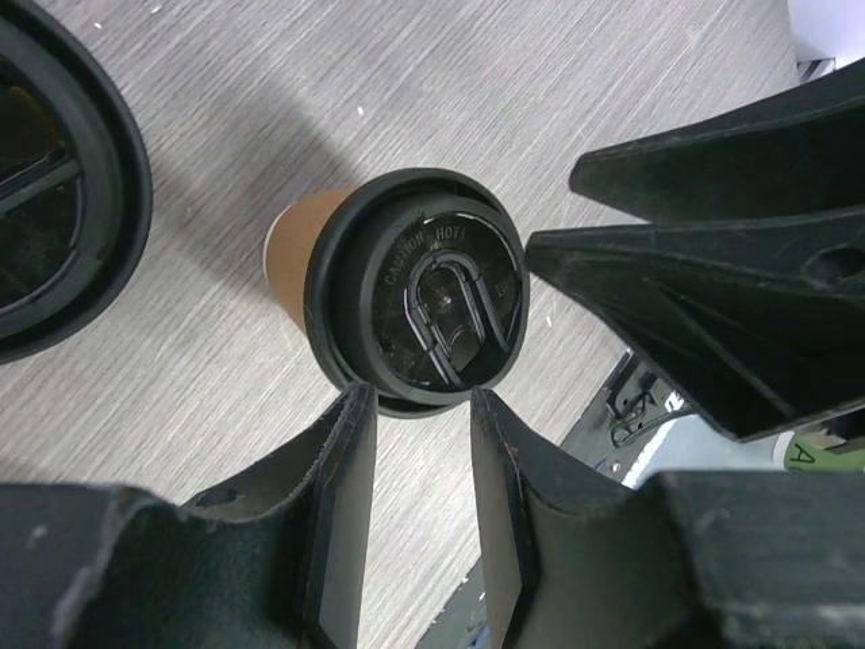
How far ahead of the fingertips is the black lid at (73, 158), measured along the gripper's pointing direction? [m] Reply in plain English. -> For the fingertips to be even with the black lid at (73, 158), the arm must advance 0.019 metres.
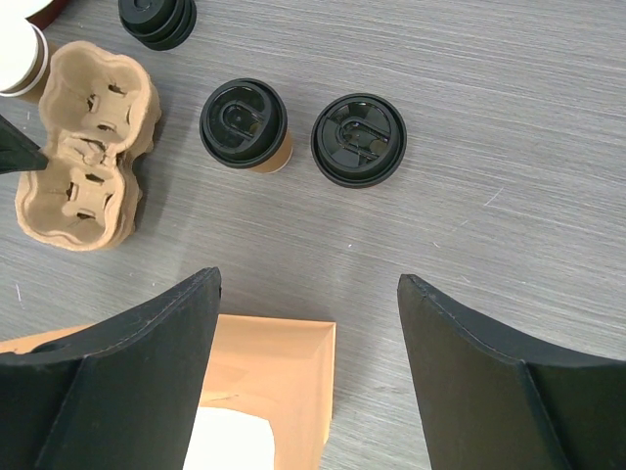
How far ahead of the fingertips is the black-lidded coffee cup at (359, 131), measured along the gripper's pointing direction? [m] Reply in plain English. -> For the fingertips to be even with the black-lidded coffee cup at (359, 131), the arm must advance 0.214 metres.
